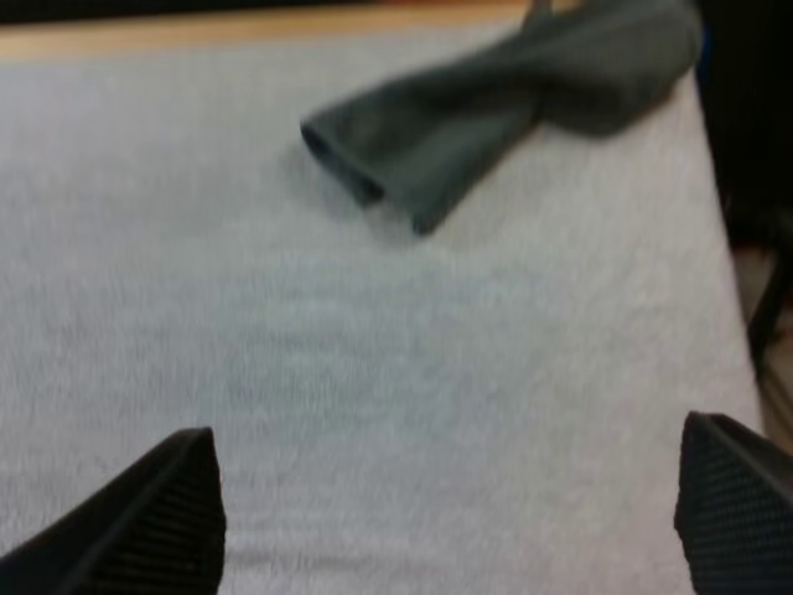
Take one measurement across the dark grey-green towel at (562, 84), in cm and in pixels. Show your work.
True size: about 29.0 cm
Edge pixels: (344, 185), (699, 22)
Apparent size = sqrt((699 - 344)^2 + (185 - 22)^2) = 391 px
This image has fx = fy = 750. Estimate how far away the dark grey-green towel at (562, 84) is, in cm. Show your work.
Depth = focal length * true size / apparent size = 750 * 29.0 / 391 = 55.6 cm
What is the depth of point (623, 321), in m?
0.494
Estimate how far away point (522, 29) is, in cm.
59.6
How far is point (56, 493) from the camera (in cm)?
47.4
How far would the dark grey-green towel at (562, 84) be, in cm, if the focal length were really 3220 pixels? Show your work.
Depth = focal length * true size / apparent size = 3220 * 29.0 / 391 = 238.8 cm
